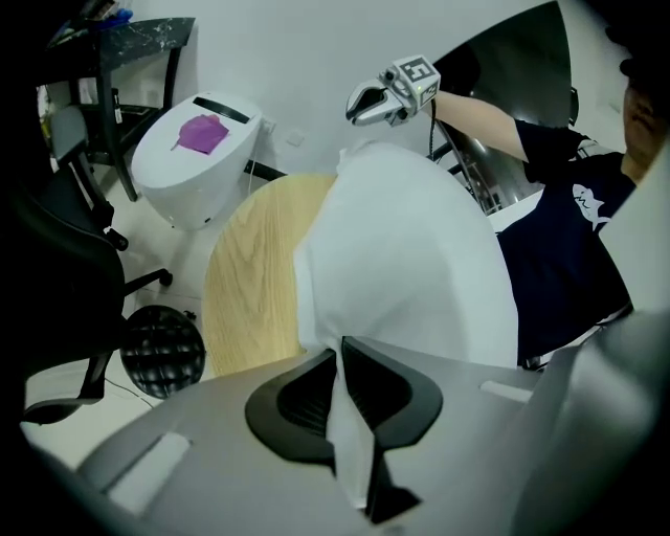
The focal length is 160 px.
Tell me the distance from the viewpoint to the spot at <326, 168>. 1.038 m.
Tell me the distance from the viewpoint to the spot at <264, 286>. 0.175 m.
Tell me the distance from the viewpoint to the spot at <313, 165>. 1.016 m.
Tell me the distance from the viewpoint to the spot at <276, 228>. 0.210 m.
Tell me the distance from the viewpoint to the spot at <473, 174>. 0.598 m.
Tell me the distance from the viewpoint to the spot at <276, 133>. 0.759 m.
